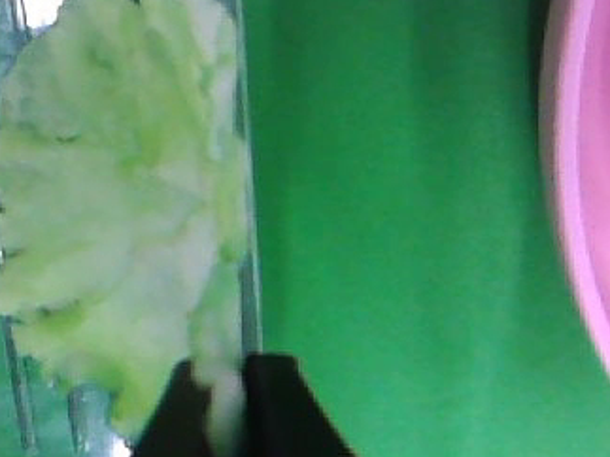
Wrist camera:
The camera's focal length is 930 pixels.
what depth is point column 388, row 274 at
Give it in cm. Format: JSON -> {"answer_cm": 19.4}
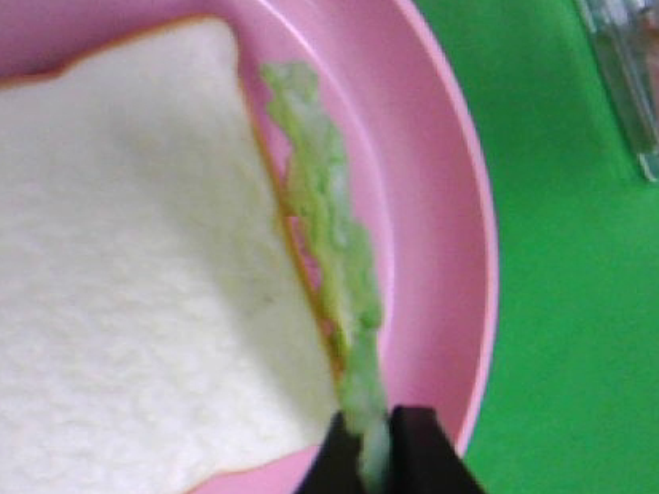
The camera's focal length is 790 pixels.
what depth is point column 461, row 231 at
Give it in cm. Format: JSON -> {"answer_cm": 20.5}
